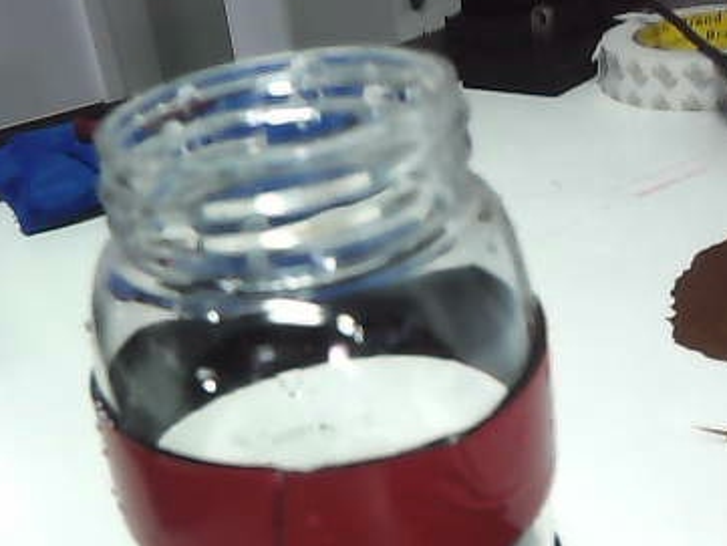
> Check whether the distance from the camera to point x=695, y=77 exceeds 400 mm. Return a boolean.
True
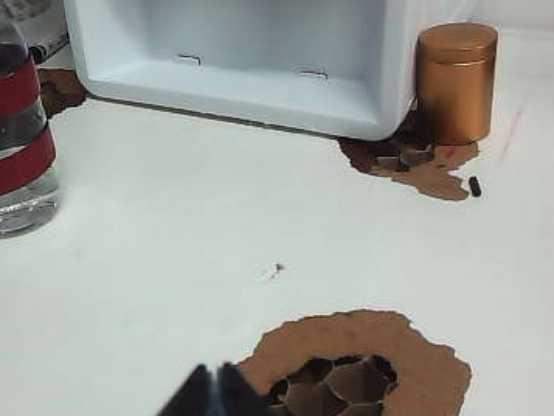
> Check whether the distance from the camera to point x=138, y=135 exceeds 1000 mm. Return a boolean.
False
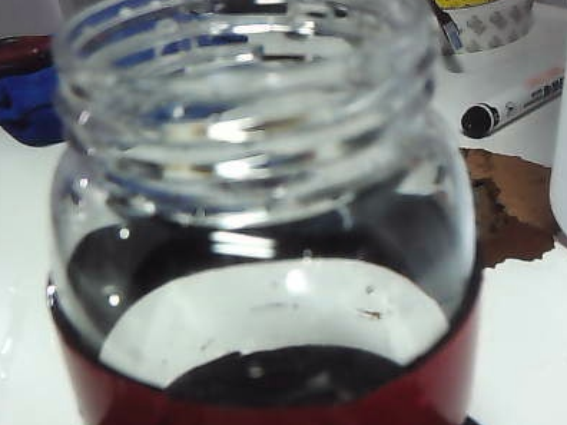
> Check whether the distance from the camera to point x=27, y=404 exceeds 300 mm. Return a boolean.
False
